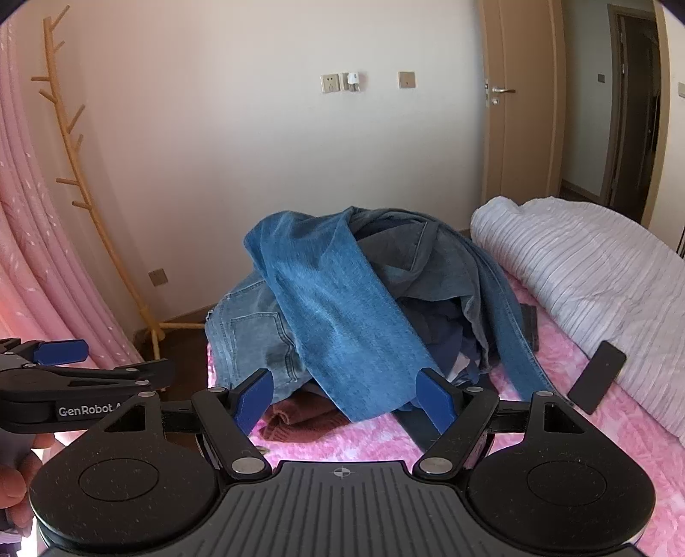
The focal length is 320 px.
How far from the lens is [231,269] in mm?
1631

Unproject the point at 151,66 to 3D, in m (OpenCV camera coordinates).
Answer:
(-0.757, -0.950, 0.922)

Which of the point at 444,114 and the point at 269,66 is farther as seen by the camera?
the point at 444,114

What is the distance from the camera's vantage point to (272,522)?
4.2 cm

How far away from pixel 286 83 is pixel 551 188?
76.81 inches

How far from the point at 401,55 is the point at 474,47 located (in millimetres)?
488

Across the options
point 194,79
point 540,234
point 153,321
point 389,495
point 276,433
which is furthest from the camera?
point 153,321

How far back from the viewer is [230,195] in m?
1.403

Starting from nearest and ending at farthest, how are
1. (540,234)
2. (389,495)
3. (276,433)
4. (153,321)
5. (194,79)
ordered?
1. (389,495)
2. (276,433)
3. (540,234)
4. (194,79)
5. (153,321)

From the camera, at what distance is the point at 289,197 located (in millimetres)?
1509

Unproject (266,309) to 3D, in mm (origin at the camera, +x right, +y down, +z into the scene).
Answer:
(-112, 25, 534)

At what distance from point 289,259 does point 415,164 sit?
1391 millimetres

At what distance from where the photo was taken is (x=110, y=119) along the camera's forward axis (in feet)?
3.220

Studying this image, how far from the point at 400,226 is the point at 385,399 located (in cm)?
28.3

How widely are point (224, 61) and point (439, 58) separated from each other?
105.8 cm

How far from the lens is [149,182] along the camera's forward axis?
122.2cm

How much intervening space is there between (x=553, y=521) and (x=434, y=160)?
1.847 meters

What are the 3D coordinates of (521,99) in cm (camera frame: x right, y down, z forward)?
(111.0, -114.3, 138.3)

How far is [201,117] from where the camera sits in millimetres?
1146

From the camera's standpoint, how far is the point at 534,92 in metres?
1.371

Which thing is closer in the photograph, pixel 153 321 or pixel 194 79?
pixel 194 79

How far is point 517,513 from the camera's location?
0.039 meters

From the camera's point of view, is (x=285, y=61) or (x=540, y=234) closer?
(x=540, y=234)
